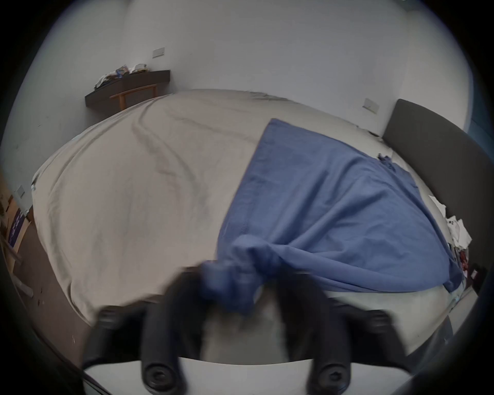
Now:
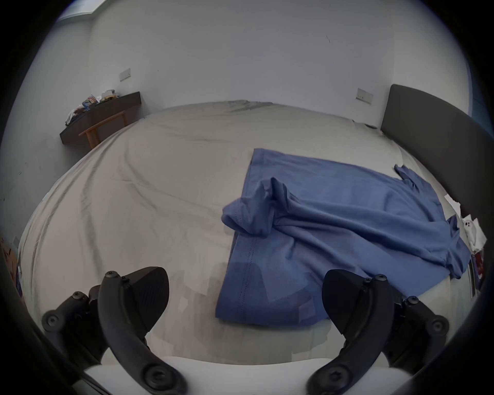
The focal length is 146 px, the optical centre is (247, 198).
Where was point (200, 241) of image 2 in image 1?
[239, 140]
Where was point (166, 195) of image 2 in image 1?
[215, 125]
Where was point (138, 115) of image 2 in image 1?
[166, 91]
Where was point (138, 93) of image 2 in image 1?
[168, 71]
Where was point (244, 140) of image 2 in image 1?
[263, 114]
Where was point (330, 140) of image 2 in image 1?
[327, 127]
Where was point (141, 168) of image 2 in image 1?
[190, 115]
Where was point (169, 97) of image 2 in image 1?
[197, 80]
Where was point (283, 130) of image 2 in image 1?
[292, 115]
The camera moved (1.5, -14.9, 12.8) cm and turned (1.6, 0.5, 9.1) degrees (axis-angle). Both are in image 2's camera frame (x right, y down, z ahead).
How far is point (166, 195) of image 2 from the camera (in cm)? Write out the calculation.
Same point in image 1: (215, 125)
Lens distortion: too large to triangulate
Estimated depth ≈ 19.9 cm
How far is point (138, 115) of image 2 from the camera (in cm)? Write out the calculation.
Same point in image 1: (166, 91)
Lens distortion: too large to triangulate
Estimated depth ≈ 106.7 cm
